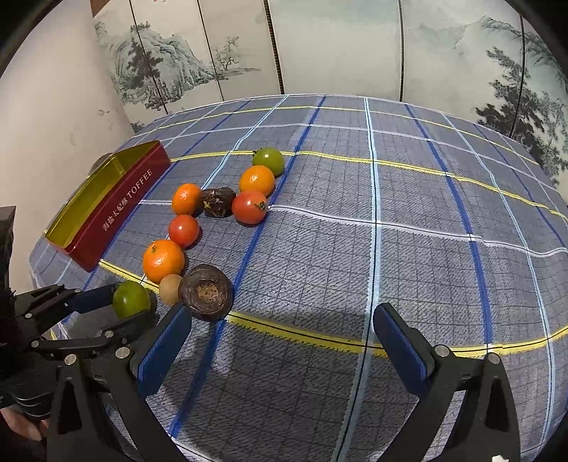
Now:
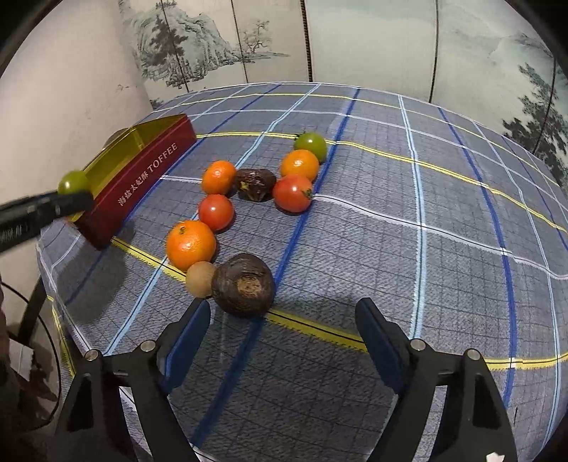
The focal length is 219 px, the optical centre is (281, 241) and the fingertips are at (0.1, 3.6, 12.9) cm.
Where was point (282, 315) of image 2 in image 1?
[240, 316]
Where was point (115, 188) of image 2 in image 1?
[99, 215]
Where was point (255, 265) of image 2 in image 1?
[212, 273]
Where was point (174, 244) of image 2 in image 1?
[148, 261]
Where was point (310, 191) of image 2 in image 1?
[263, 204]
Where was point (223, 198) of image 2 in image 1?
[189, 217]
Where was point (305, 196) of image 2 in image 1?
[258, 208]
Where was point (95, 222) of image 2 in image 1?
[83, 247]
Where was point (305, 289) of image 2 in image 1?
[259, 292]
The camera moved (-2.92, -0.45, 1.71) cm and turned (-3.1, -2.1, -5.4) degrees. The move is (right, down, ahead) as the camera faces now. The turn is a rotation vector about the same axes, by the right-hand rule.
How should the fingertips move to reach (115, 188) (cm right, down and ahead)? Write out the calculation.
Match in image 1: (99, 215)
Lens distortion: too large to triangulate
Depth ≈ 19.5 cm
Right of the camera ≈ -19.4 cm
Down from the camera ≈ -6.1 cm
Offset = (right, down, depth) − fingertips = (-19.4, -6.1, 19.5) − (0.1, 3.6, 12.9) = (-19.5, -9.7, 6.6) cm
Is that point where the fingertips would close? no
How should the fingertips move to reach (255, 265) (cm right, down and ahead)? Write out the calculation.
Match in image 1: (212, 273)
Lens distortion: too large to triangulate
Depth ≈ 13.1 cm
Right of the camera = (x − centre x) × depth ÷ focal length = (255 − 281) × 13.1 ÷ 219 = -1.6 cm
Down from the camera = (y − centre y) × depth ÷ focal length = (265 − 241) × 13.1 ÷ 219 = 1.4 cm
Offset = (right, down, depth) − fingertips = (-1.6, 1.4, 13.1) − (0.1, 3.6, 12.9) = (-1.7, -2.2, 0.2) cm
Is that point where the fingertips would close? no
